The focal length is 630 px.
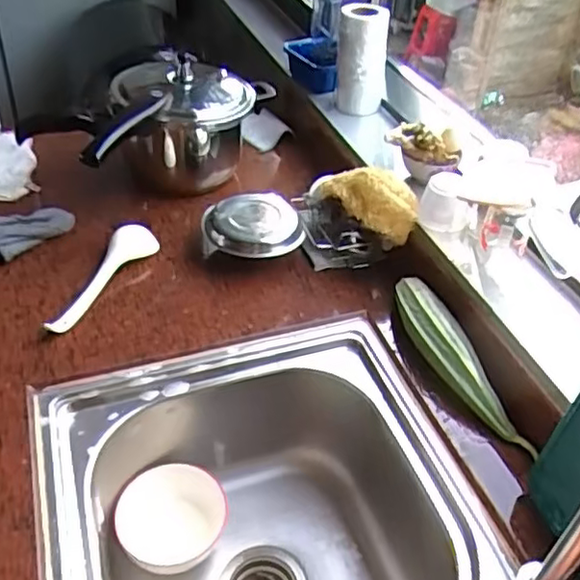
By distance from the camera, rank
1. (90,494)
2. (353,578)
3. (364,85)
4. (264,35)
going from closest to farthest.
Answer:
(90,494)
(353,578)
(364,85)
(264,35)

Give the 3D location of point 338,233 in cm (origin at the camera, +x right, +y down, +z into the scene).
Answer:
(7.2, -8.5, 93.8)

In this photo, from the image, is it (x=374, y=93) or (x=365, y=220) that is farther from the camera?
(x=374, y=93)

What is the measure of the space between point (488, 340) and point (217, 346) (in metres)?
0.342

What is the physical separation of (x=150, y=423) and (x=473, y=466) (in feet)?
1.264

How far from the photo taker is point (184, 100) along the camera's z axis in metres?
1.007

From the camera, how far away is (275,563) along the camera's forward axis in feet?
2.708

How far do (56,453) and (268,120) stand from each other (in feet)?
2.452

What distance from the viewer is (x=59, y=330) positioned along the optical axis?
0.809m

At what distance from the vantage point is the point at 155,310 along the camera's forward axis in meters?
0.861

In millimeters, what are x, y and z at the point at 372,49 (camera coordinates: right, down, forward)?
(146, -425, 1091)

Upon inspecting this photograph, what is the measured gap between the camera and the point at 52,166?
1.183 metres

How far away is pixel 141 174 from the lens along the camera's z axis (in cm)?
118.4

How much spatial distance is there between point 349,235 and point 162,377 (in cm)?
34.2

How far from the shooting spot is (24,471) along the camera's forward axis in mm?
667

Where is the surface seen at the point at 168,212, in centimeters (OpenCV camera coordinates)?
(-19.5, -12.6, 103.1)

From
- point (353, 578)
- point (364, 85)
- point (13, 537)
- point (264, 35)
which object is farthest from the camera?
point (264, 35)

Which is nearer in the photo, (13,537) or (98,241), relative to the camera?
(13,537)

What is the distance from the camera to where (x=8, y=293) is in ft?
2.849

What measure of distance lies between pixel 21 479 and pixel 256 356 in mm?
296

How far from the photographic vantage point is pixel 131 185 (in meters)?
1.211

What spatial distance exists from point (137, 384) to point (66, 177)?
0.578 m

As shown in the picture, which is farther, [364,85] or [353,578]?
[364,85]
